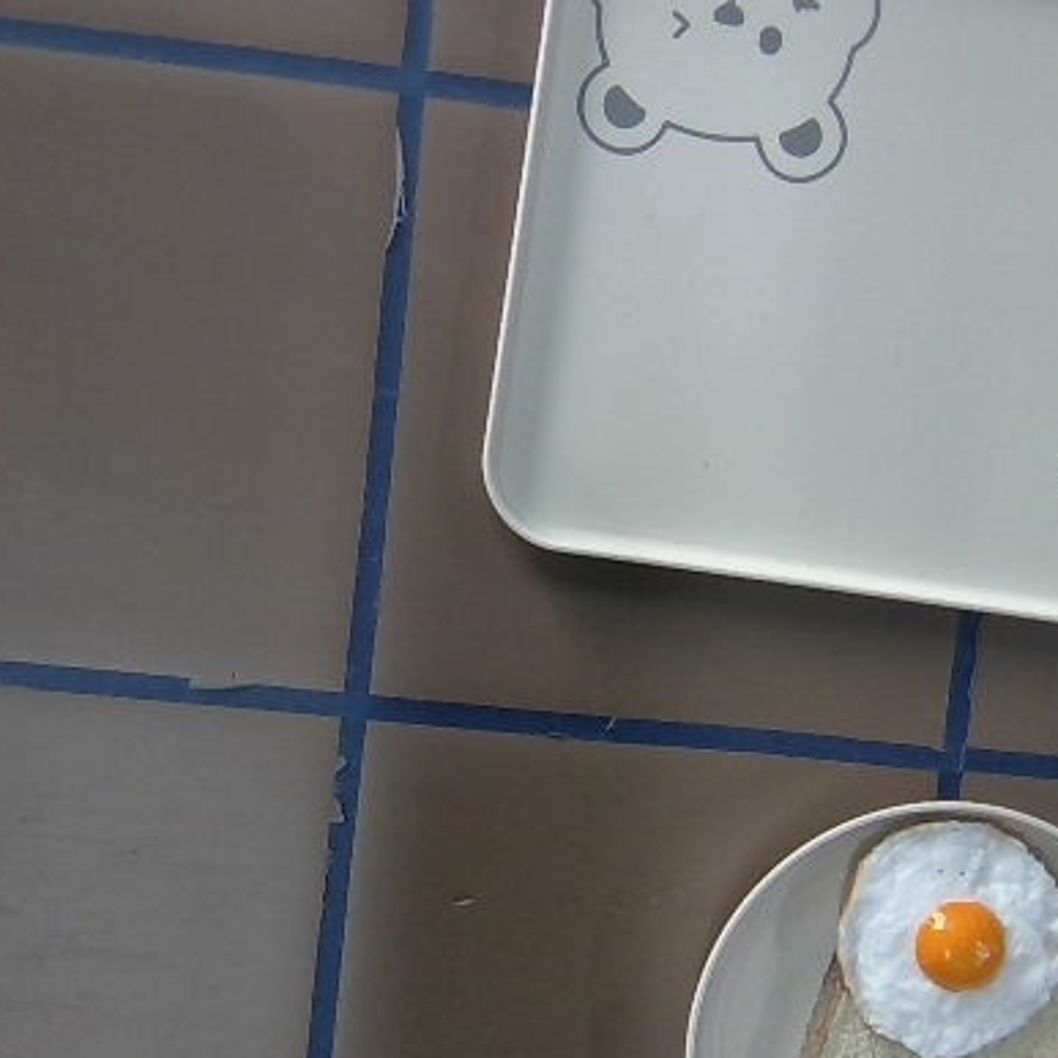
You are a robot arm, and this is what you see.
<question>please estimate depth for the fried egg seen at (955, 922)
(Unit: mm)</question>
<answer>479 millimetres.</answer>
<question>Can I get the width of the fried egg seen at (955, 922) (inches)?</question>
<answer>My estimate is 3.5 inches.</answer>
